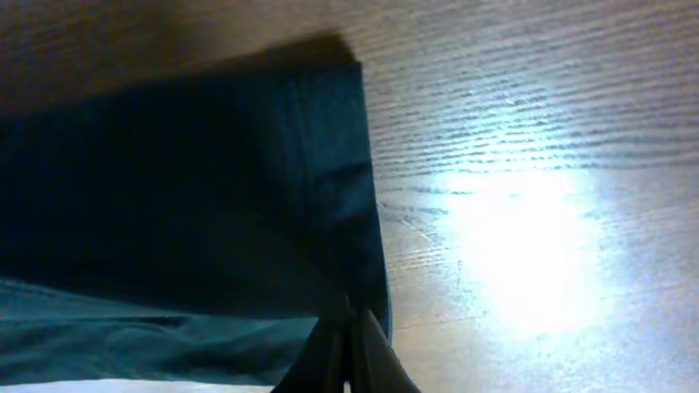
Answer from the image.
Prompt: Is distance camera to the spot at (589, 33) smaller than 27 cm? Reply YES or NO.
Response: YES

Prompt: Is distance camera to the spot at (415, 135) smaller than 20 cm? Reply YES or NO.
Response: YES

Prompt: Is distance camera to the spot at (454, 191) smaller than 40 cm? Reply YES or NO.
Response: YES

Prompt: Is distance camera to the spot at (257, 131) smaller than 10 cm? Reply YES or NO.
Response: NO

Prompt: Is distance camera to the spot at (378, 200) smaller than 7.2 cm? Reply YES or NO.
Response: NO

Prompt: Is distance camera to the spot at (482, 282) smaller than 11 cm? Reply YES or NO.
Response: NO

